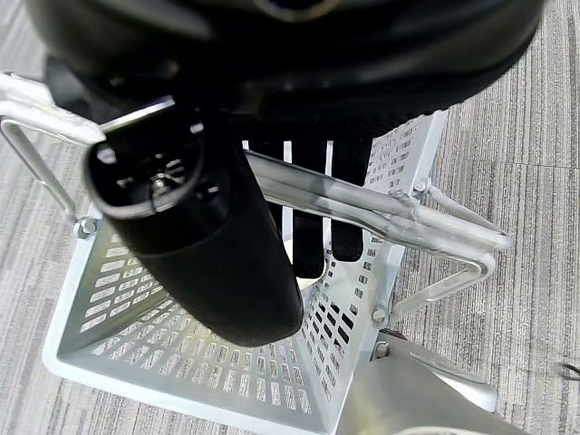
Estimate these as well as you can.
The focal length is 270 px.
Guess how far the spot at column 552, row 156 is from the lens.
Its depth is about 23 inches.
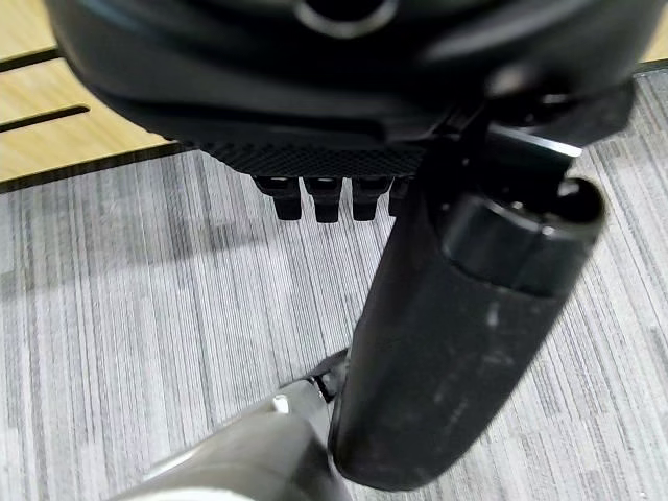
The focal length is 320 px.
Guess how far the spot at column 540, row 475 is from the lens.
Its depth is about 22 inches.
